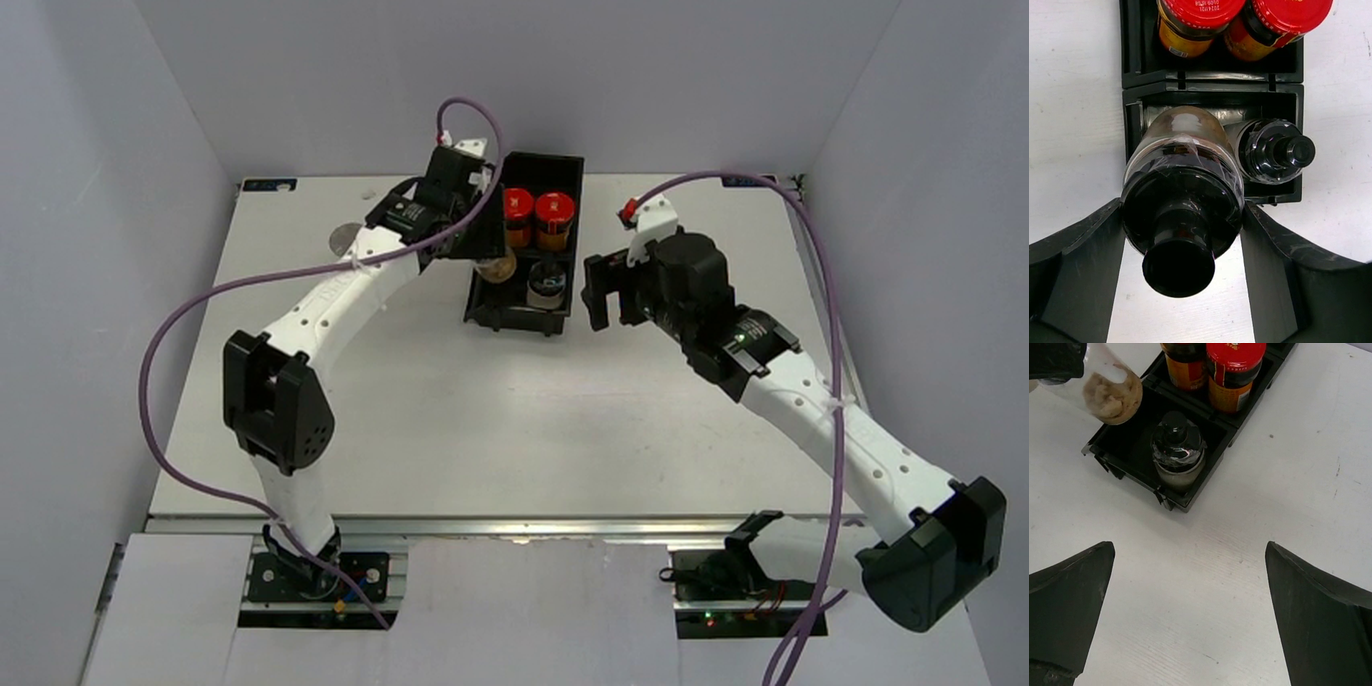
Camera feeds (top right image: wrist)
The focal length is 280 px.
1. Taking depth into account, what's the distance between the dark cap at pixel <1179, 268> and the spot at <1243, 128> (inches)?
7
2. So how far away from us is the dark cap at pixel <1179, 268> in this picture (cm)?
10
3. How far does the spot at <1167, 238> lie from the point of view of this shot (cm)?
10
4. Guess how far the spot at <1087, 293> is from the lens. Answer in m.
0.09
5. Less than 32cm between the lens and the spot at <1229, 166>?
Yes.
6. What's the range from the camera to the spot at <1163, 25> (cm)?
25
